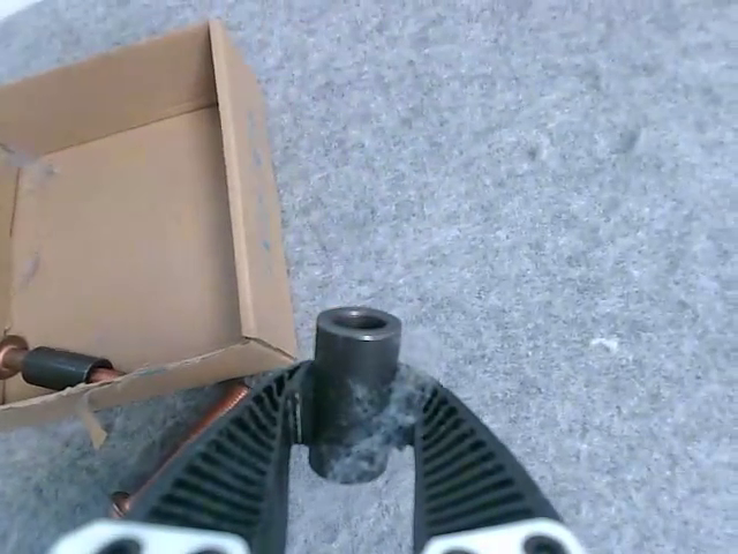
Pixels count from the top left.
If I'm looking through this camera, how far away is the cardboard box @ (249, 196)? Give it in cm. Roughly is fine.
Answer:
Around 21 cm.
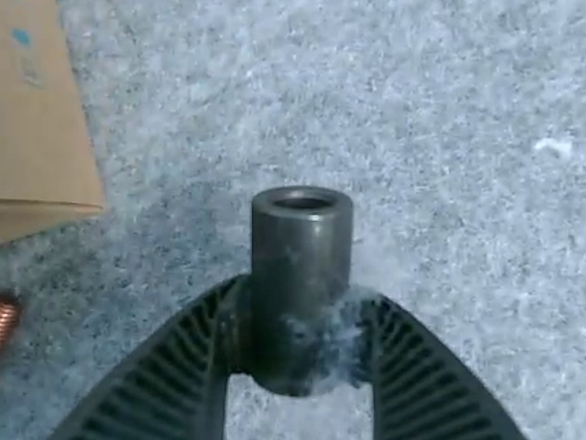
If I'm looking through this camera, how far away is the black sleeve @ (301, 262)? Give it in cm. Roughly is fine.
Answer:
Around 11 cm.
